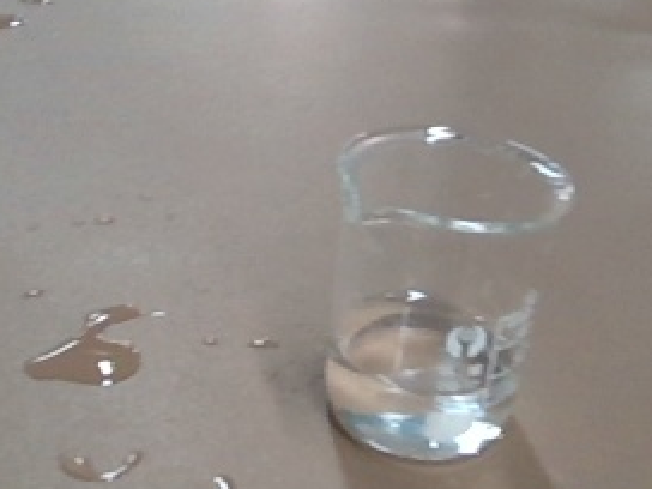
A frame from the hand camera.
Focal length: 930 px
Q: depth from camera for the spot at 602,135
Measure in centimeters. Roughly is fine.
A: It's about 39 cm away.
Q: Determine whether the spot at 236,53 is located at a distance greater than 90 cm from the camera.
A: No.
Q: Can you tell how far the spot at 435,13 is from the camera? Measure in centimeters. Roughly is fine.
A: Its depth is about 55 cm.
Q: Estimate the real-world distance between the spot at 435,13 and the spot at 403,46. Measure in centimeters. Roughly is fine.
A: Looks like 8 cm.
